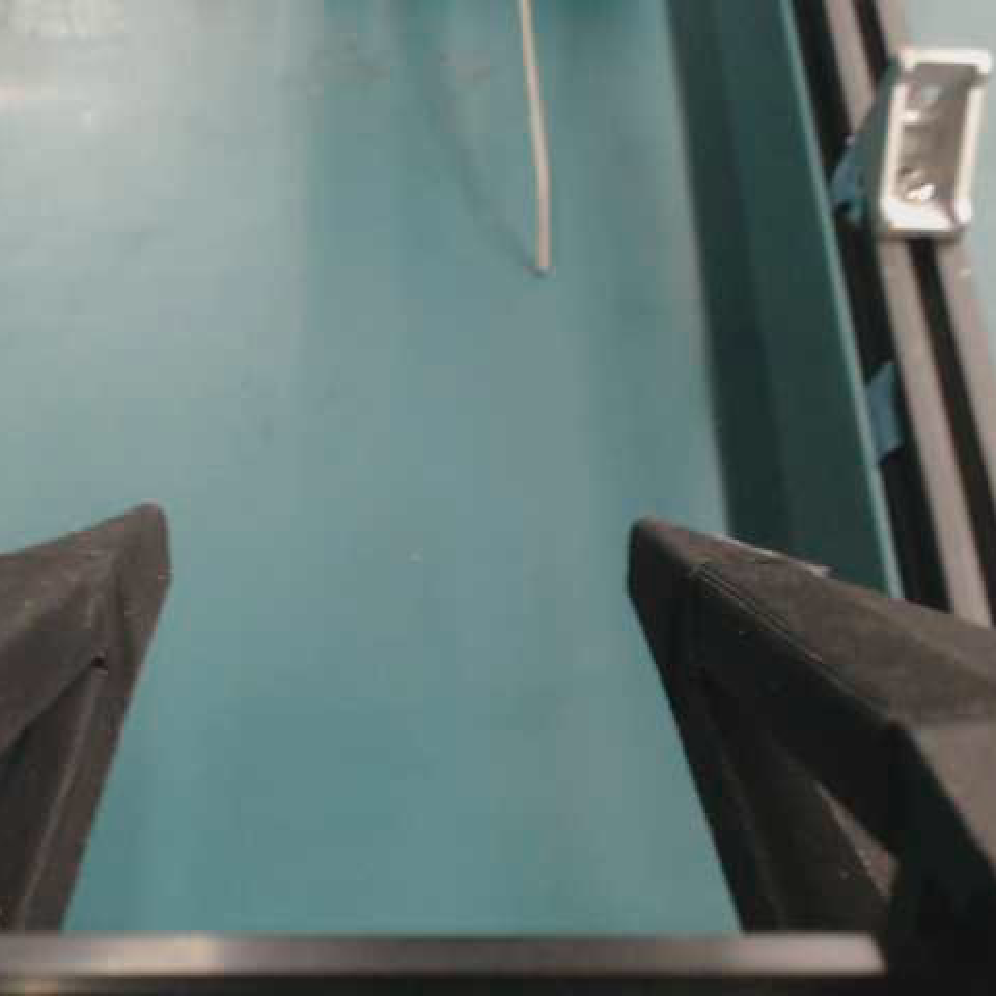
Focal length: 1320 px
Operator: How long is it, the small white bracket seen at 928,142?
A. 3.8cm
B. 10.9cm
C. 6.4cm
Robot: A
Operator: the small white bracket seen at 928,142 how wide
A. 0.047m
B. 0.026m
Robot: B
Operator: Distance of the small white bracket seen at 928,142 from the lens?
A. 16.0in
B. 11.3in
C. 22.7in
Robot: B
